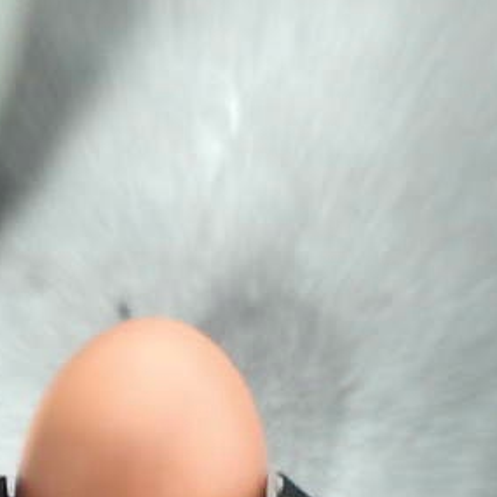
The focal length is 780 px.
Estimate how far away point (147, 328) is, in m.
0.129
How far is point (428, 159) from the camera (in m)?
0.193
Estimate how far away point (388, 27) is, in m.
0.196
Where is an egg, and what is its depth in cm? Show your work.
Location: (140, 487)
Endpoints: (16, 496), (264, 496)
Apparent size = 264 − 16 = 248 px
Real size ≈ 3.8 cm
Distance = focal length × real size ÷ apparent size = 780 × 3.8 ÷ 248 = 12.0 cm
